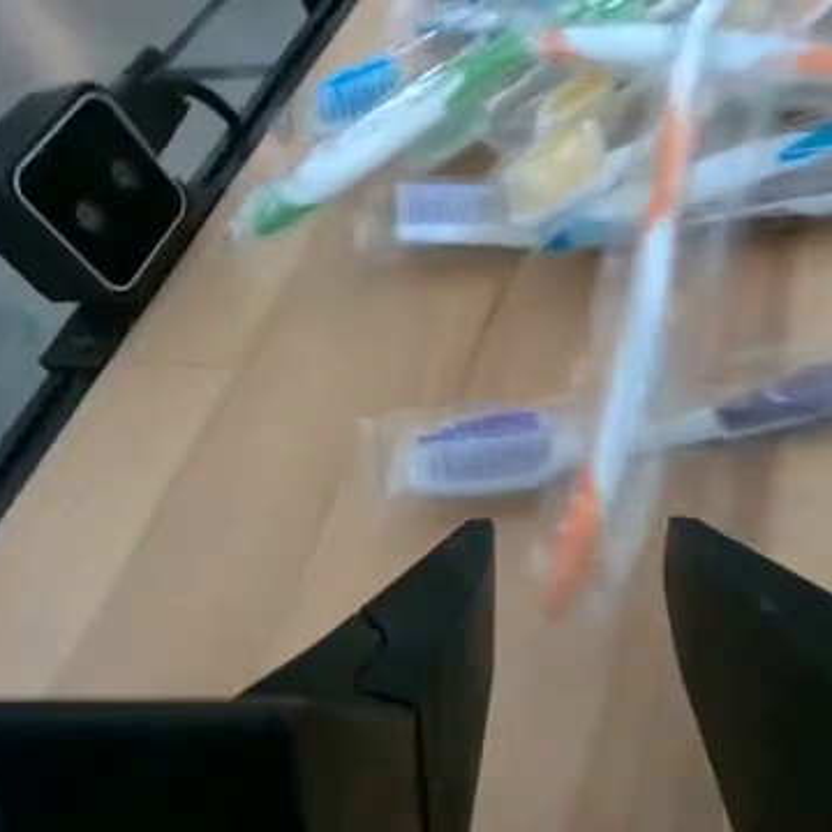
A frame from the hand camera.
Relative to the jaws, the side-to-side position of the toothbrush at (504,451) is 0.011m to the left.
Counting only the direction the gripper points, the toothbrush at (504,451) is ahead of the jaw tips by 0.052m.
